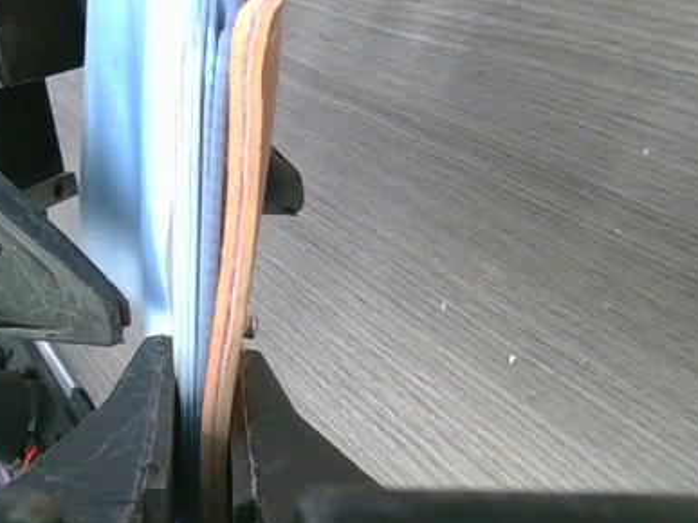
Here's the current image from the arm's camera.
Depth estimate for the spot at pixel (435, 343), please. Tell me briefly. It's 29.9 centimetres away.
Which is the more distant of the spot at pixel (655, 419) and the spot at pixel (395, 246)? Tell me briefly. I think the spot at pixel (395, 246).
I'd like the distance from the camera to the spot at pixel (350, 56). Tell me briefly. Maybe 35.6 centimetres.
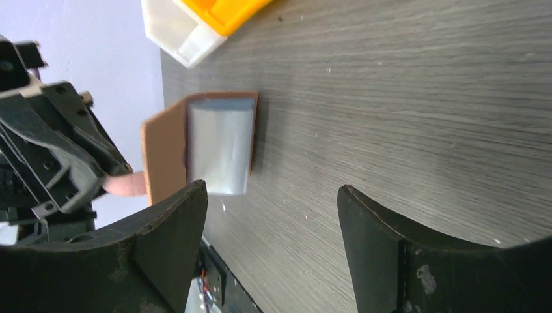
Depth estimate for the spot at pixel (114, 258), please. Tell me briefly. It's 6.4 centimetres away.
Which is the more distant of the spot at pixel (194, 173) and the spot at pixel (200, 220)? Tell me briefly. I think the spot at pixel (194, 173).
I'd like the distance from the camera to the spot at pixel (289, 220). Tell me briefly. Maybe 28.4 centimetres.
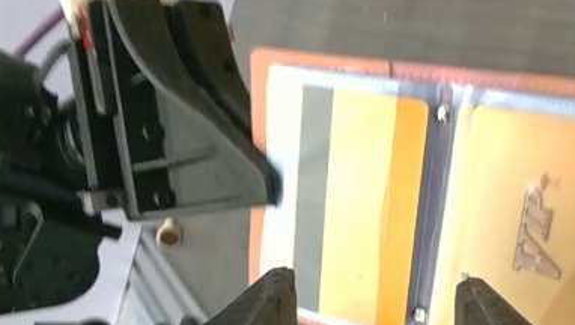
Depth estimate for the spot at pixel (29, 273), please. Tell me briefly. It's 39.1 centimetres away.
Which is the more distant of the spot at pixel (419, 56) and the spot at pixel (425, 322)? Tell me briefly. I think the spot at pixel (419, 56).
I'd like the distance from the camera to the spot at pixel (107, 146). Tell me briefly. Maybe 31.0 centimetres.
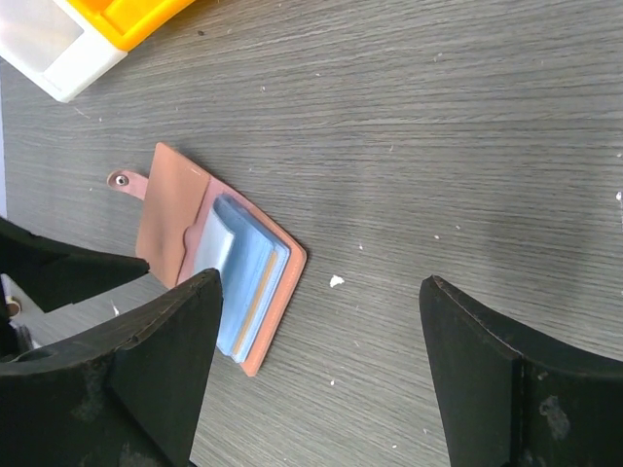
Depth estimate for the spot at pixel (188, 82), please. Tell me briefly. It's 32.0 centimetres away.
Which is the more distant of the spot at pixel (245, 297) and the spot at pixel (620, 229)? Tell me briefly. I think the spot at pixel (245, 297).
I'd like the distance from the camera to the spot at pixel (238, 178). Tell me briefly. Maybe 29.2 centimetres.
